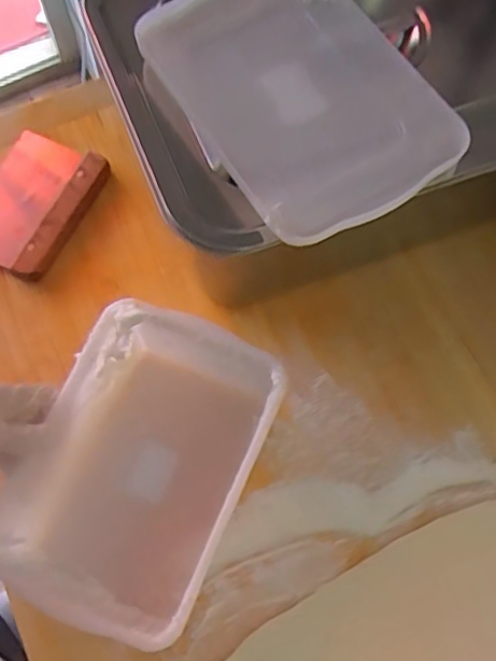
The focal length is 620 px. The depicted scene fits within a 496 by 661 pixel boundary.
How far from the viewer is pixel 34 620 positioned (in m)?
0.461

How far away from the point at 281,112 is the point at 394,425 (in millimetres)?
276

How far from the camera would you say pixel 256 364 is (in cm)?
48.9

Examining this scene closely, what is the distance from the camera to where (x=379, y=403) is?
0.553 metres

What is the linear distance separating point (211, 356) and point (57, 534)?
0.198m

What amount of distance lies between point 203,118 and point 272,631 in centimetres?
39.5

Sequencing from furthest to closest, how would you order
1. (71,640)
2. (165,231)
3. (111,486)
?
1. (165,231)
2. (111,486)
3. (71,640)

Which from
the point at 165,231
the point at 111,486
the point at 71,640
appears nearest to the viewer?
the point at 71,640

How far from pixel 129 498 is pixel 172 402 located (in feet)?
0.295

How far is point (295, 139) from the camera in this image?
0.463 m

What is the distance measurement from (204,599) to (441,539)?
198 mm

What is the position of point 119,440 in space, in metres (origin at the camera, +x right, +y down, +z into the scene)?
(-0.108, 0.094, 0.522)

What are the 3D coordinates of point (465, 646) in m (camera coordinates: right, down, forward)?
(0.169, 0.245, 0.477)

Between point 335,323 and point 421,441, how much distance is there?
130 mm

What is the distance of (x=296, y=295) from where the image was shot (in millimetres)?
579

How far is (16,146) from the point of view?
2.063 ft

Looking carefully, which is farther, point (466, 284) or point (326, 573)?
point (466, 284)

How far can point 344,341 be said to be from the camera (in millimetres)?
572

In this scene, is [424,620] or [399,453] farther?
[399,453]

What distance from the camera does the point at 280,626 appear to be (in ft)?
1.557

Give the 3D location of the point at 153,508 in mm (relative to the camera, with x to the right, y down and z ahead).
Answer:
(-79, 149, 514)

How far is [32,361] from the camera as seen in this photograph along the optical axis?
57.3 centimetres
